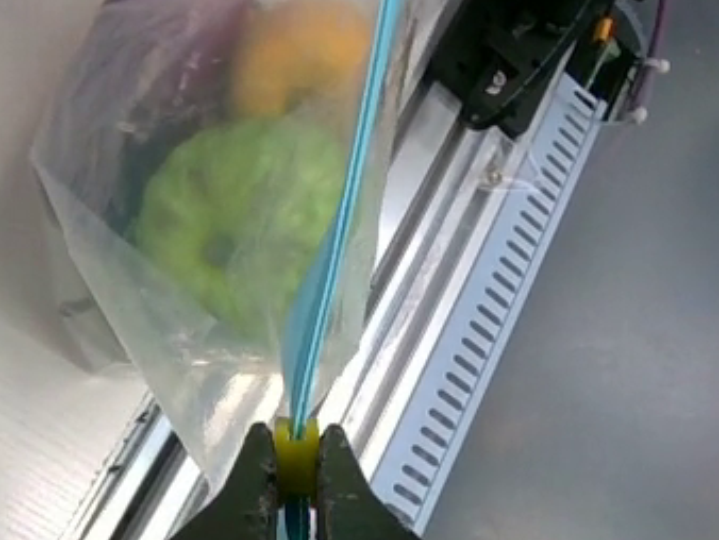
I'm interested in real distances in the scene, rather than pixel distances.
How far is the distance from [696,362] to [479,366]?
6.97 inches

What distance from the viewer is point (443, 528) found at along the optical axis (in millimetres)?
422

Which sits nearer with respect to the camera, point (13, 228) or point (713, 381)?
point (13, 228)

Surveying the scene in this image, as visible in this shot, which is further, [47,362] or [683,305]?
[683,305]

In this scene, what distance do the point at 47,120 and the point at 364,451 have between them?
0.213m

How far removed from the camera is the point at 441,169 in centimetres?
46.9

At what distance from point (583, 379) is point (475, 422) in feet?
0.279

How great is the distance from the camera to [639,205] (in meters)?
0.545

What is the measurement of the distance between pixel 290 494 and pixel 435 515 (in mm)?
332

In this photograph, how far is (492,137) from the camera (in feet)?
1.608

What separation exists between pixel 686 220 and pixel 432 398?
0.795 ft

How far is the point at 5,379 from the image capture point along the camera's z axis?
0.330m

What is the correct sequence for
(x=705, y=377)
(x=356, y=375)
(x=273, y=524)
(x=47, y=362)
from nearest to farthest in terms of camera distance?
(x=273, y=524)
(x=47, y=362)
(x=356, y=375)
(x=705, y=377)

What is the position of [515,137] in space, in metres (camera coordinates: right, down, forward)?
(0.090, -0.076, 0.495)

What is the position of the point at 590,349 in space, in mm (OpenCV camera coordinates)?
(136, 48, 499)

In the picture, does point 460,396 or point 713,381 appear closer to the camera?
point 460,396

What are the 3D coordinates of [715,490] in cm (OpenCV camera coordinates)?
(22.6, 14.1, 53.0)

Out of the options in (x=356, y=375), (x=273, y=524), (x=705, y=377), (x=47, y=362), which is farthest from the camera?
(x=705, y=377)

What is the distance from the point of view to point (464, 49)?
0.484m

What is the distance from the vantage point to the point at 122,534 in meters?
0.340

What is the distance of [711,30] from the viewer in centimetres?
62.1

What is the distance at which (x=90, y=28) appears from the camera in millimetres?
378

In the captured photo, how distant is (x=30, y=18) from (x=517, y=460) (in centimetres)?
32.9
